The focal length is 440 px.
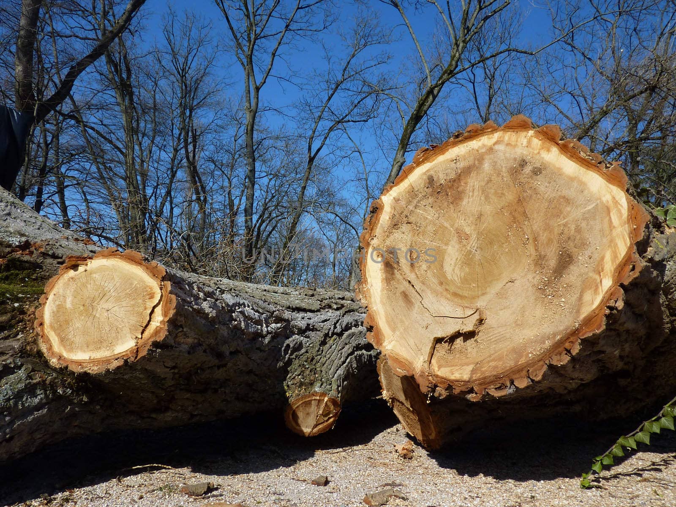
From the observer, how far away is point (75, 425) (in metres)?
2.17

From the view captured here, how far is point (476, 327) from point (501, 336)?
0.36ft

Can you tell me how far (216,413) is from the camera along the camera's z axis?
2.57 metres

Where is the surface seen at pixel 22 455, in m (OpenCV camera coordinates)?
(-1.48, 0.95, 2.07)

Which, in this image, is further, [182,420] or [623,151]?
[623,151]

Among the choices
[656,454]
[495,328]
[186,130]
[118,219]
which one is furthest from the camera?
[186,130]

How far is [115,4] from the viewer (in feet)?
28.8

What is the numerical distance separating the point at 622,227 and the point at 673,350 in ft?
3.35

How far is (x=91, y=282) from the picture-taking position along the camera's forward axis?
204 centimetres

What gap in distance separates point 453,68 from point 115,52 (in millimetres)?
8688

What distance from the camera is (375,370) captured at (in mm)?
3184

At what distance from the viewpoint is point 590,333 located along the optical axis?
1.71m

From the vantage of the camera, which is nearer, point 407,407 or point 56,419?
point 56,419

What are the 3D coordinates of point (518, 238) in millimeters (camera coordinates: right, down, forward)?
(813, -66, 1989)

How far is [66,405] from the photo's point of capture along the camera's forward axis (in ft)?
6.89

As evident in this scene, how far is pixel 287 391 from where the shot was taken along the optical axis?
2.74 metres

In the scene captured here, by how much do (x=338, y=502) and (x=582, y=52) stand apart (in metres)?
9.68

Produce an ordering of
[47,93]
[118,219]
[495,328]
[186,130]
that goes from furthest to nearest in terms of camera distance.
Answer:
1. [186,130]
2. [47,93]
3. [118,219]
4. [495,328]

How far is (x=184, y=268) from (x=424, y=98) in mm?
5918

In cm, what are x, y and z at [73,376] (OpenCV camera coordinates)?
(-125, 58, 208)

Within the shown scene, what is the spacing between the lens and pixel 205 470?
238 centimetres

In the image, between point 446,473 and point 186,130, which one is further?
point 186,130

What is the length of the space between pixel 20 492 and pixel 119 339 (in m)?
0.86
